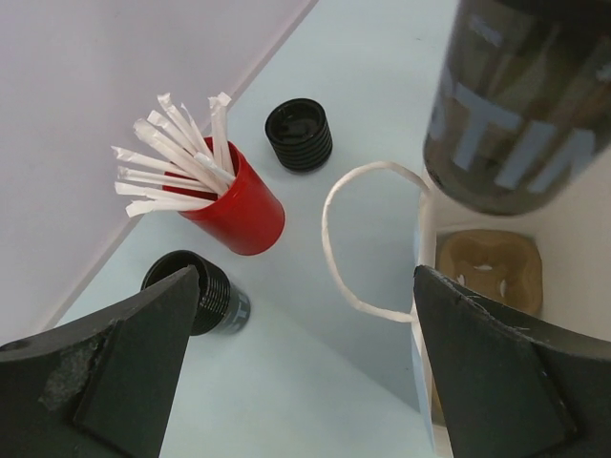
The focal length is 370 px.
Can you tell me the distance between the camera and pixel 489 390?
0.289ft

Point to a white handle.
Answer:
[326,245]

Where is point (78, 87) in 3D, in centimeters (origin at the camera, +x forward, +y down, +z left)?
(50.0, -19.6, 31.1)

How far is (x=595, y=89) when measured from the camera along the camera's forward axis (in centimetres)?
11.2

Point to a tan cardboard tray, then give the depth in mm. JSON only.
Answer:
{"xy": [487, 270], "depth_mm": 444}

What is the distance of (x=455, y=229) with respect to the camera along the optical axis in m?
0.448

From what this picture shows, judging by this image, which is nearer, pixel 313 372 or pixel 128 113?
pixel 313 372

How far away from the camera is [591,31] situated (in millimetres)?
103

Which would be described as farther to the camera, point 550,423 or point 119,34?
point 119,34

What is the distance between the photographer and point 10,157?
475 mm

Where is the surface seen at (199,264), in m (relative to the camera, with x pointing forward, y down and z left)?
(0.430, 0.038, 0.127)

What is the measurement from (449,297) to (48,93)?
56.1cm

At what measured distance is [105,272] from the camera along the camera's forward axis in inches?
24.43

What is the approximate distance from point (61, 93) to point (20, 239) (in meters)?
0.218

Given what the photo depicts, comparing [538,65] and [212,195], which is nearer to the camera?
[538,65]

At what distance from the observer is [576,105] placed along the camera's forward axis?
11.8 cm

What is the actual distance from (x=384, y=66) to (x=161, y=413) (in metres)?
0.634

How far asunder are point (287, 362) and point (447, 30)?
585mm

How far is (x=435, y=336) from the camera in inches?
4.90
